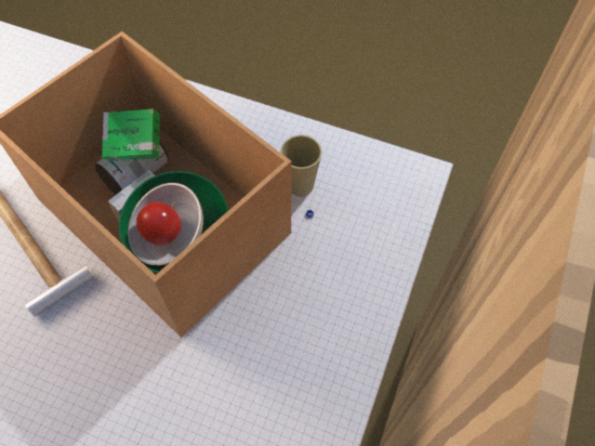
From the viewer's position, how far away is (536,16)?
2.490 m

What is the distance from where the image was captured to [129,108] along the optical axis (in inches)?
45.61

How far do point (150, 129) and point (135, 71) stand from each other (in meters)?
0.125

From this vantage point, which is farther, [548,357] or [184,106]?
[184,106]

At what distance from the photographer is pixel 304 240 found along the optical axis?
3.599ft

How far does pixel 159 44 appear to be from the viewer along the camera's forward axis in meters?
2.405

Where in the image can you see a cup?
(302, 157)

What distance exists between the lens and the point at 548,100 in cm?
78.0

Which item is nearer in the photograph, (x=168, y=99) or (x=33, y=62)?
(x=168, y=99)

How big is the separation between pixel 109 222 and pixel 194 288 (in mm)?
272

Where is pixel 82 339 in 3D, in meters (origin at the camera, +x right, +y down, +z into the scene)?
(-0.344, 0.186, 1.007)

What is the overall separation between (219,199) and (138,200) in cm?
13.7

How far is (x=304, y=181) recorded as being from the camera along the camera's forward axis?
1.088 meters

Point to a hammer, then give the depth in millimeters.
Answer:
[41, 264], 1043 millimeters

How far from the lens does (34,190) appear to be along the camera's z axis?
3.543 ft

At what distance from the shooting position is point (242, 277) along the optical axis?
105.2cm

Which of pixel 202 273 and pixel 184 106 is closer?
pixel 202 273

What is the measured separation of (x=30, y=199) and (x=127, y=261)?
37.9 centimetres

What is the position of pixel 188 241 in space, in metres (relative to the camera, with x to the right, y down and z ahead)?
(-0.179, 0.030, 1.030)
